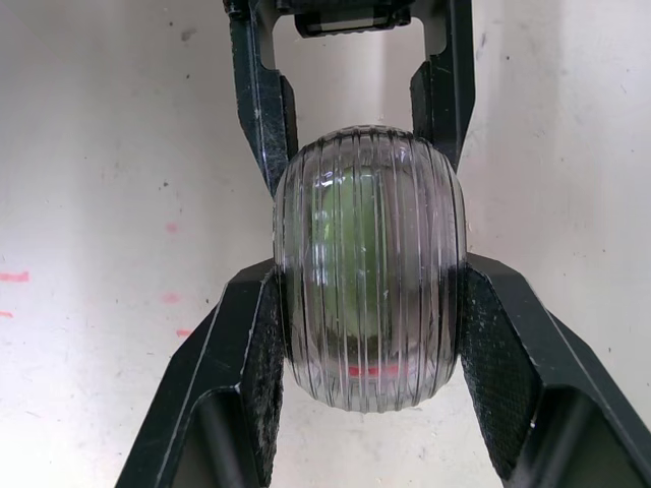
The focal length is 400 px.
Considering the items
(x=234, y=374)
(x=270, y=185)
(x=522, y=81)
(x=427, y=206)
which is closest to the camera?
(x=234, y=374)

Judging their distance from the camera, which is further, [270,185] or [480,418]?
[270,185]

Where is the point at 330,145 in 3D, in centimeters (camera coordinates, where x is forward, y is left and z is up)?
(9.2, -0.1, 2.3)

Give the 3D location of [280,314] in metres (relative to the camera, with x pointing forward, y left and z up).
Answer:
(0.090, 0.010, -0.016)

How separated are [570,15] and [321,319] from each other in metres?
0.207

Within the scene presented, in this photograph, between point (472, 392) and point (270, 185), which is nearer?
point (472, 392)

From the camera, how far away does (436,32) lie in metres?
0.110

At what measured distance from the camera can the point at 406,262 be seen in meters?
0.079

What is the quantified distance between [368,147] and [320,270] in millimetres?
29

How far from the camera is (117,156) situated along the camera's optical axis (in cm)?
20.4

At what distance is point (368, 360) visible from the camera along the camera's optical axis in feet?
0.265

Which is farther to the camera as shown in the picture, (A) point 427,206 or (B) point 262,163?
(B) point 262,163

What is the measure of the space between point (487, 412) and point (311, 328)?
0.038m

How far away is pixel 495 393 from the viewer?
0.071 metres

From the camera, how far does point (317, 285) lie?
0.082 metres

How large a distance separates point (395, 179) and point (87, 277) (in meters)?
0.187

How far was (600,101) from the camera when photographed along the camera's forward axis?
0.190 meters

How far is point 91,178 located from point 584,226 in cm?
24.7

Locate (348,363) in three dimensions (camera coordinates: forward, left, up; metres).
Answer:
(0.082, -0.005, -0.024)

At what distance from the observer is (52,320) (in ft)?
0.677

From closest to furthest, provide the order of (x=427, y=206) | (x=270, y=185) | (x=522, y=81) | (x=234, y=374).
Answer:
(x=234, y=374), (x=427, y=206), (x=270, y=185), (x=522, y=81)

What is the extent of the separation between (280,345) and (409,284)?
31 mm

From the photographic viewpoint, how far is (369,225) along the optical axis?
79mm
